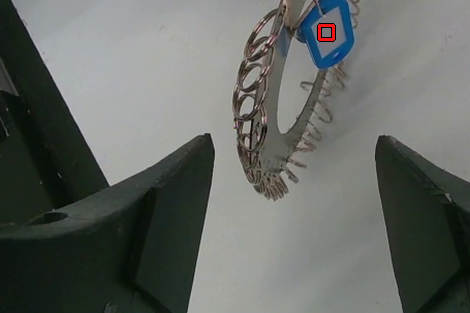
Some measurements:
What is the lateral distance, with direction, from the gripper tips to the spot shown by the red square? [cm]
right: 1.3
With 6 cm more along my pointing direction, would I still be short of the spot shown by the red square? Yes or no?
no
